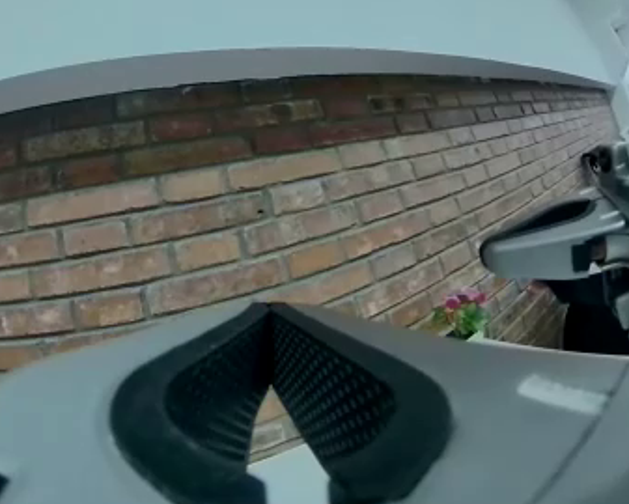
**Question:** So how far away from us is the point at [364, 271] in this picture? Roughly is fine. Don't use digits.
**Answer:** five hundred seventy-four millimetres

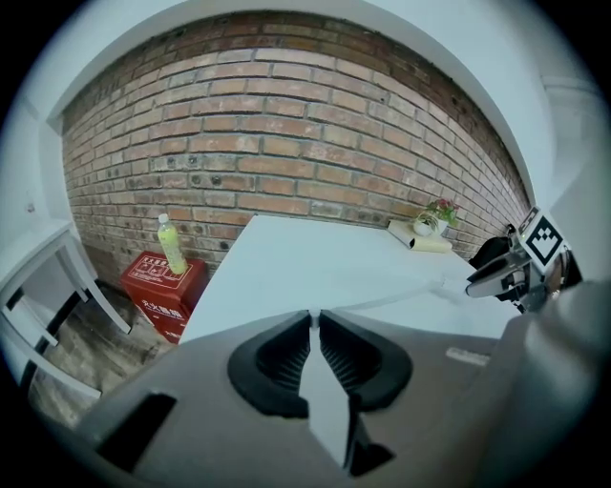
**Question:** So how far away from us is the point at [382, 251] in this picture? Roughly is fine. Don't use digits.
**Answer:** three hundred sixty-nine millimetres

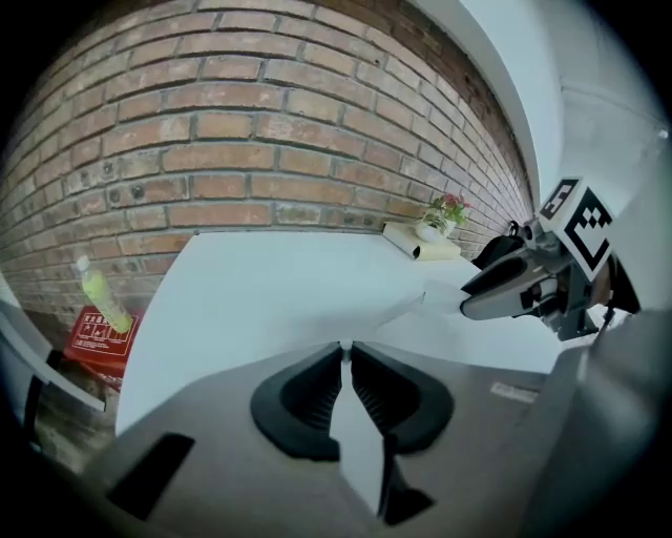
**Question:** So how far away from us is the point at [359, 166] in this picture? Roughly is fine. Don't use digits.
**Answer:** three hundred thirty-eight millimetres

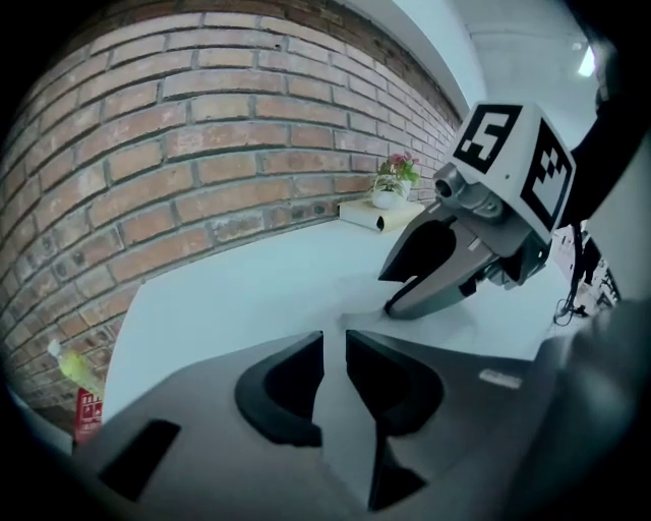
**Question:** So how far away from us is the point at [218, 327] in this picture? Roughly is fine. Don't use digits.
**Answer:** one hundred thirty-two millimetres

